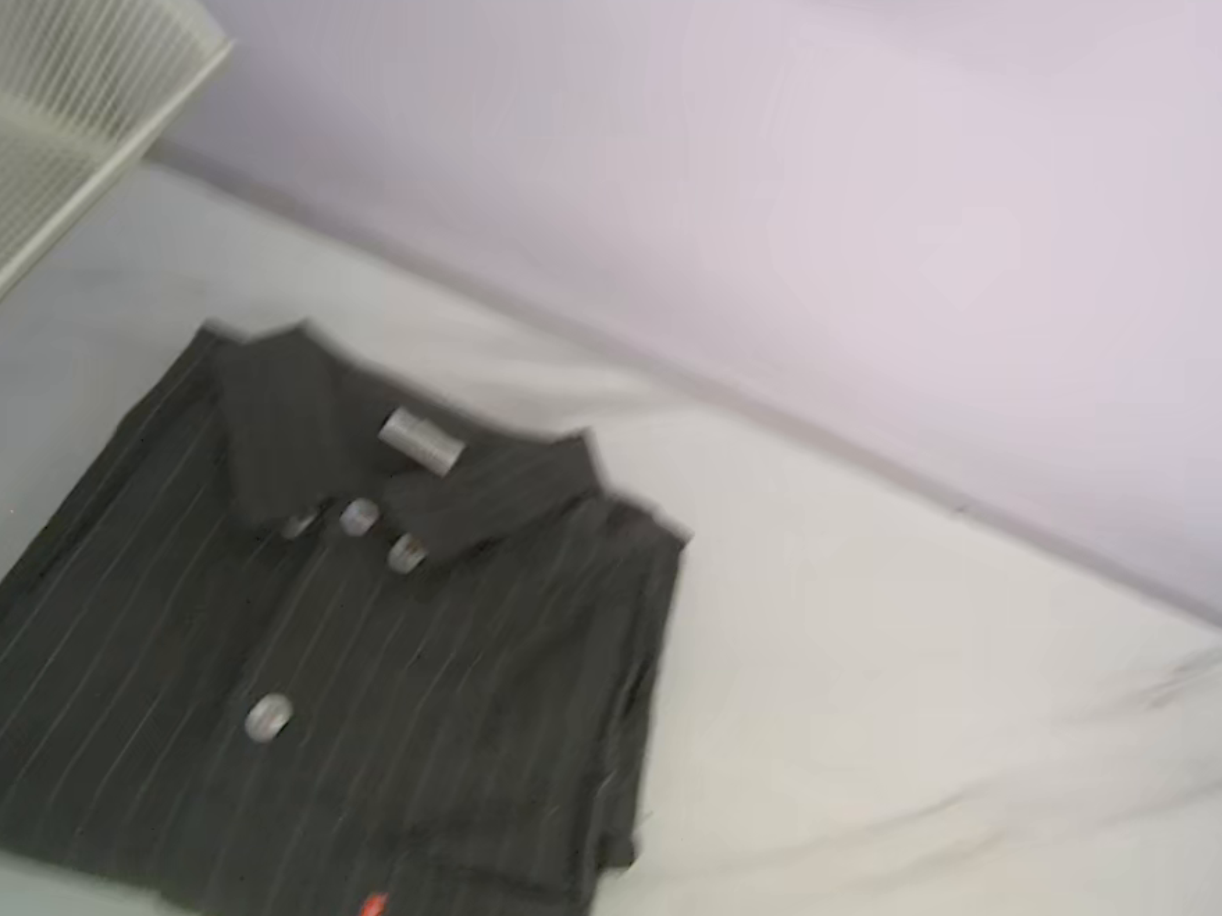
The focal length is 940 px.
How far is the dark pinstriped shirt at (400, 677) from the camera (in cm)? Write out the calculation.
Real span ~ 23.3 cm
Edges: (22, 553), (647, 758)
Span in the image = sqrt((647 - 22)**2 + (758 - 553)**2) = 658 px
Depth = focal length * real span / span in the image = 940 * 23.3 / 658 = 33.3 cm
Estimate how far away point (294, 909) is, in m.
0.296
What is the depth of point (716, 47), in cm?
41.8
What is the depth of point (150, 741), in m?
0.304
